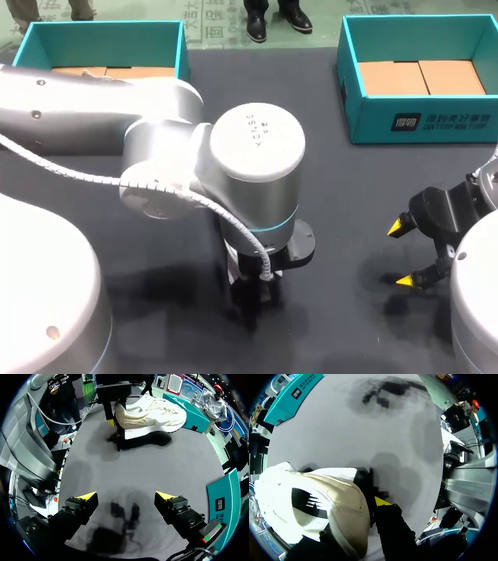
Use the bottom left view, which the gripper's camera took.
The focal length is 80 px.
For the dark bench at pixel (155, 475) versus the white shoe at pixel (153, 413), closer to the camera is the white shoe.
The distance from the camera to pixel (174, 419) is 0.205 m.
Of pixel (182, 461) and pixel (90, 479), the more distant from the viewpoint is pixel (182, 461).
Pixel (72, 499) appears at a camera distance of 0.064 m.
